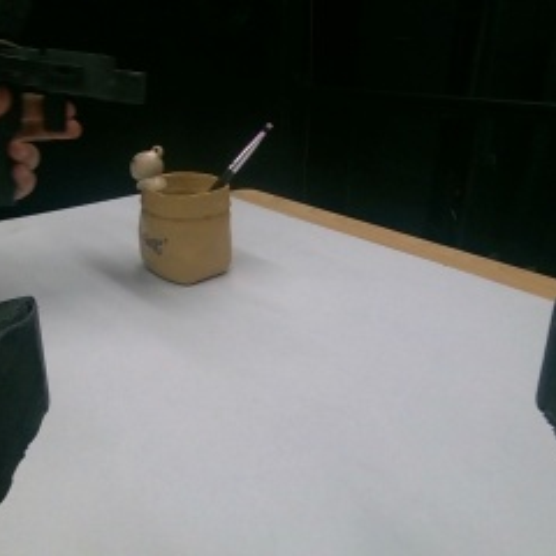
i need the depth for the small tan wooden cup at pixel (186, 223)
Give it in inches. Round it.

around 16 inches

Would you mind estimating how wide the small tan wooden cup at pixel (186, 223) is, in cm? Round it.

around 7 centimeters

